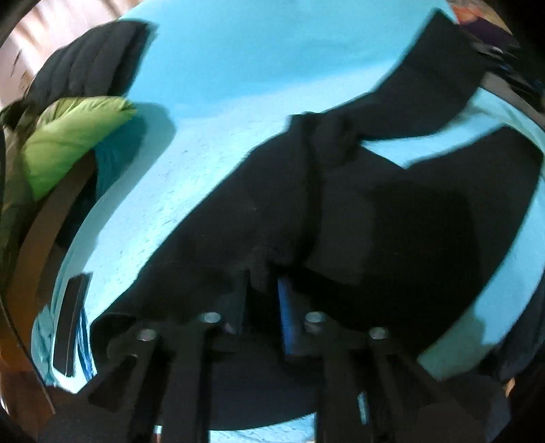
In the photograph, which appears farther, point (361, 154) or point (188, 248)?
point (361, 154)

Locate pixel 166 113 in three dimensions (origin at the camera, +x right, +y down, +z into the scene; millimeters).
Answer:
(-264, -297, 472)

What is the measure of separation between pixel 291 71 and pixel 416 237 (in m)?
0.522

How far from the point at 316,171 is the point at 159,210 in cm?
19.5

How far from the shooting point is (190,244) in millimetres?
159

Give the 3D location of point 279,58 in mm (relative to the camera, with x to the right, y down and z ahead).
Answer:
(42, -426, 420)

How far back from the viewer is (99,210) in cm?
36.5

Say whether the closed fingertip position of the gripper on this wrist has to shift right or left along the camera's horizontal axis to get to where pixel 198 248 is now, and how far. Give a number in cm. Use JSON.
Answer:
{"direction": "left", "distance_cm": 4.9}

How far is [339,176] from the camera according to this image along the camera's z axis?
0.557 ft

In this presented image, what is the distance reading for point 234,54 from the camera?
402mm

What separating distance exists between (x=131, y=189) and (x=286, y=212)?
13.58 inches

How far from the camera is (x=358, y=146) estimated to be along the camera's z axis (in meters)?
0.185

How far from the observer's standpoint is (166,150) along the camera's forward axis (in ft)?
1.407

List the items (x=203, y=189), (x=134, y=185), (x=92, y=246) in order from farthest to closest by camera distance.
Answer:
1. (x=134, y=185)
2. (x=92, y=246)
3. (x=203, y=189)

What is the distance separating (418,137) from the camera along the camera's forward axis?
0.178 metres

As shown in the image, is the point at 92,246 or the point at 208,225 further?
the point at 92,246

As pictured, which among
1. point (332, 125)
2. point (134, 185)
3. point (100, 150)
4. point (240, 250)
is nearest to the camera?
point (240, 250)

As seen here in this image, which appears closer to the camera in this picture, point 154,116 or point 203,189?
point 203,189

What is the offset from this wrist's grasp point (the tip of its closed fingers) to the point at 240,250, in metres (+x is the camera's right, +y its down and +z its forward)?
(-0.015, -0.015, 0.015)

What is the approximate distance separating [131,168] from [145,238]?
1.218ft

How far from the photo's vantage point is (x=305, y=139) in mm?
192

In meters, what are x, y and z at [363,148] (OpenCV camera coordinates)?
(0.101, -0.074, 0.183)

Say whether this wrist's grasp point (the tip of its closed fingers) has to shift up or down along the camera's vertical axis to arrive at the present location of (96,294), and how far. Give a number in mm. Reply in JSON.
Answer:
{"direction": "down", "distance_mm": 54}

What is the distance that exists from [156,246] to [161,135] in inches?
17.11

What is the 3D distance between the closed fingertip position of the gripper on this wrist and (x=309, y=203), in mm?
66

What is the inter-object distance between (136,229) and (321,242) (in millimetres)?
229

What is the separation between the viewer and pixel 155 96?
43.7 cm
